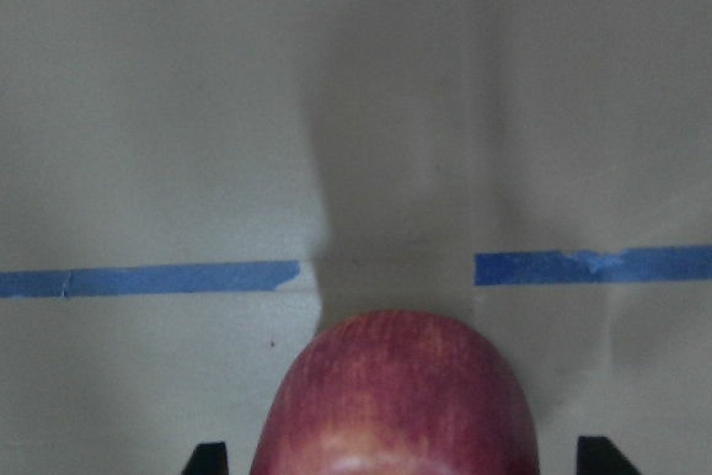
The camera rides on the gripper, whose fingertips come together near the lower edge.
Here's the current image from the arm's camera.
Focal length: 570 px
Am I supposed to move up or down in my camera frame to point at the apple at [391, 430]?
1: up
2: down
1
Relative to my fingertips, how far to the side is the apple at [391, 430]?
Left by 4 mm
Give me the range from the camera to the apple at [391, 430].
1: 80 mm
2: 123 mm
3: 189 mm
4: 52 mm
2
